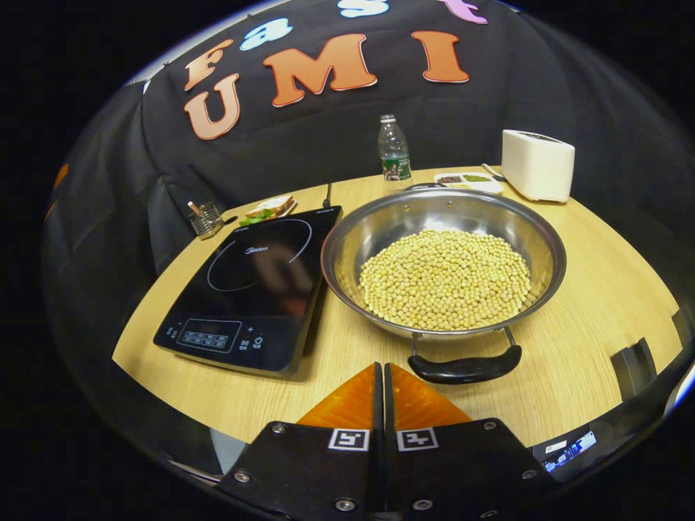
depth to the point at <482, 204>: 27 cm
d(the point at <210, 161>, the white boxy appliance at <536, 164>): 110 cm
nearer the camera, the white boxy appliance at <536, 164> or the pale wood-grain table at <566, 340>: the pale wood-grain table
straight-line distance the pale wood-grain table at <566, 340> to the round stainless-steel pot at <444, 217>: 25 cm
